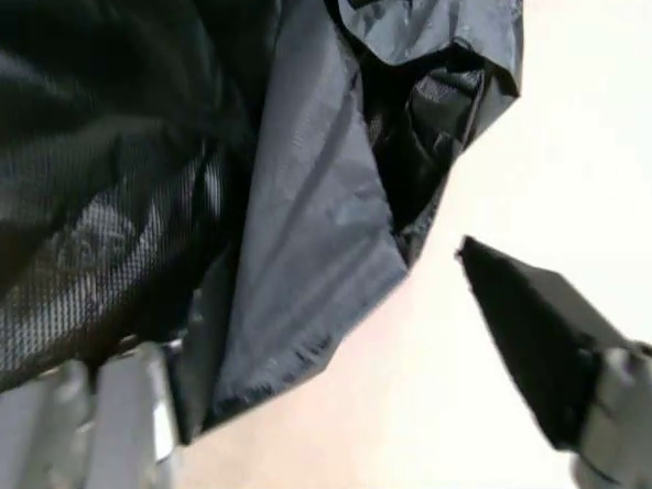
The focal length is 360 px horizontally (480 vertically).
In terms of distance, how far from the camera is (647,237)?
0.31 m

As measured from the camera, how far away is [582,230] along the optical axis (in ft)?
0.99

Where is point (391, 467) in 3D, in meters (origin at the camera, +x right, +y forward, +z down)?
(0.067, 0.366, 0.173)

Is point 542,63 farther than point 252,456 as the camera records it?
No

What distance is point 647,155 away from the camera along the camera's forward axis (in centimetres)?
28.8

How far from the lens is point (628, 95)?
0.28 metres

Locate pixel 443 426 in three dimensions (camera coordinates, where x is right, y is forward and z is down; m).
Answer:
(0.116, 0.354, 0.136)

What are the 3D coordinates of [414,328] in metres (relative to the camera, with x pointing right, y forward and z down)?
(0.080, 0.323, 0.057)

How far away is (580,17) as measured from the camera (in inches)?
10.24

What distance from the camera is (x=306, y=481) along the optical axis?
1.216 ft

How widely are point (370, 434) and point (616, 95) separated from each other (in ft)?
0.97

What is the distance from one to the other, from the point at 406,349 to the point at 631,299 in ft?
0.66

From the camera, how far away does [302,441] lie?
35.4cm

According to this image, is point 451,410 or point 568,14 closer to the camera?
point 568,14

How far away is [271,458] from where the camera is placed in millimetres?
360

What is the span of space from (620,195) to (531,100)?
0.10 metres

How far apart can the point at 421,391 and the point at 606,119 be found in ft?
0.74

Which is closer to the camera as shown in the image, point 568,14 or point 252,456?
point 568,14

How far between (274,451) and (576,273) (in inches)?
12.03

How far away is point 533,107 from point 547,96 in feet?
0.04

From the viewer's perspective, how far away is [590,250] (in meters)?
0.31
